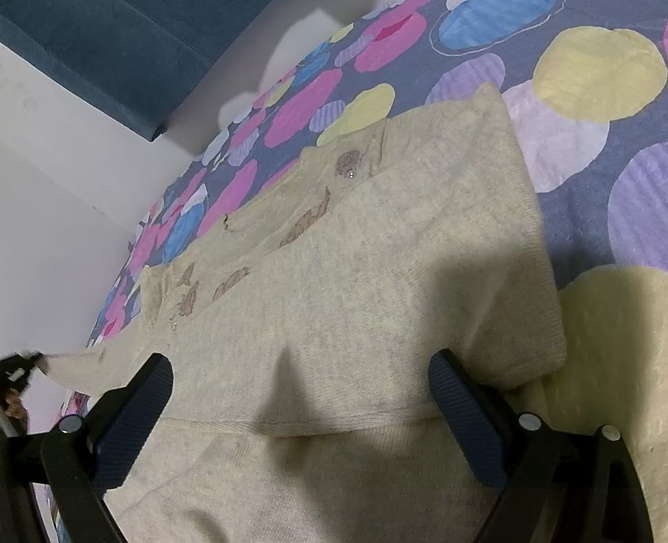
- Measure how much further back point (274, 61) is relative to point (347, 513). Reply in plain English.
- The difference in camera distance, point (274, 61) minus point (347, 513), is 21.1 inches.
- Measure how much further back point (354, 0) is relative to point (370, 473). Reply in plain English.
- The difference in camera distance, point (354, 0) minus point (370, 473), is 15.7 inches.
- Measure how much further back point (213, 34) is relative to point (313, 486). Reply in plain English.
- The difference in camera distance, point (213, 34) minus point (313, 486), is 15.4 inches.
